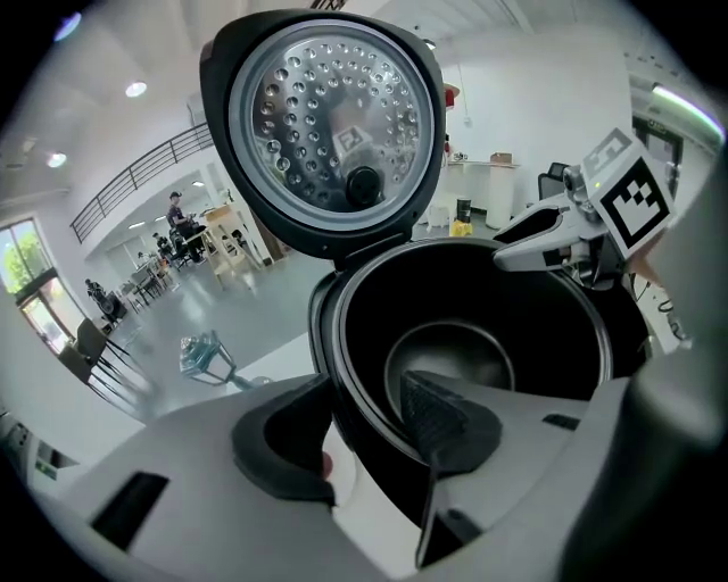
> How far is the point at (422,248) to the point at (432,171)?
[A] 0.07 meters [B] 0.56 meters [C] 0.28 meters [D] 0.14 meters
[D]
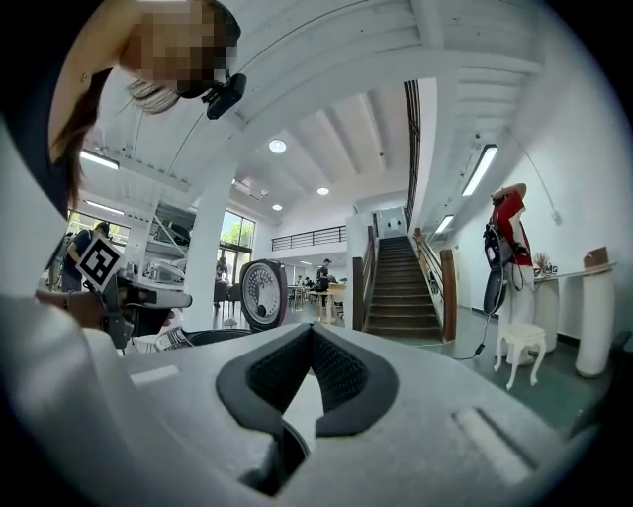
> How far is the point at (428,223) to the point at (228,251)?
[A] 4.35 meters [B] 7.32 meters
[B]
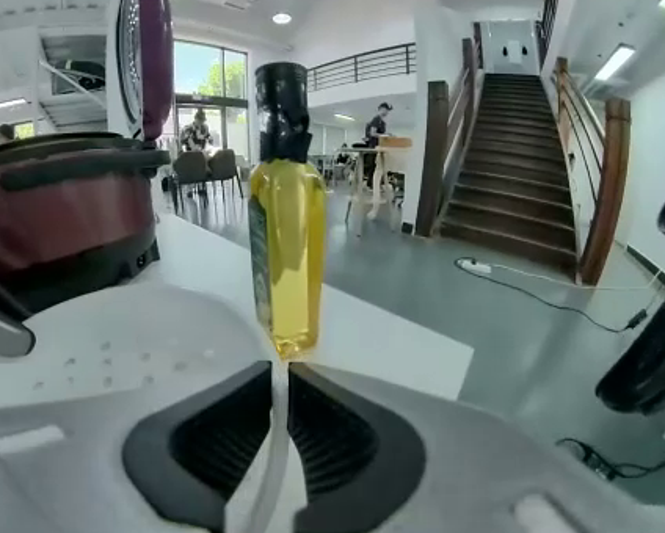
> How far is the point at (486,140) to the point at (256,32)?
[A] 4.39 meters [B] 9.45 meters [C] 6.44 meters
[C]
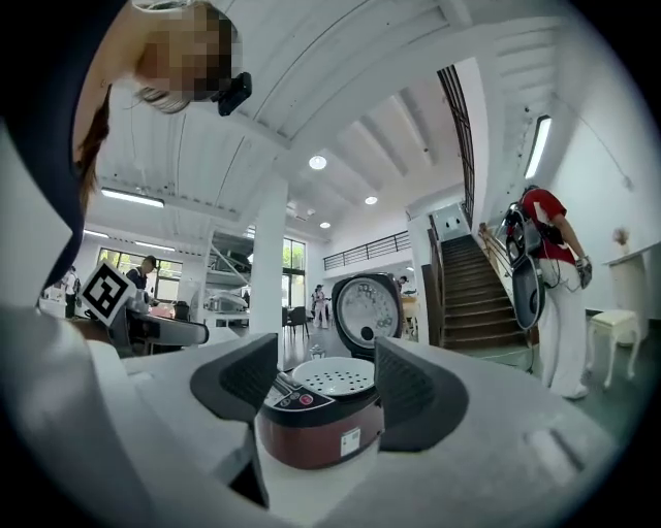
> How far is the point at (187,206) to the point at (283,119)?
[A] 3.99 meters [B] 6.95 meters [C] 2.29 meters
[C]
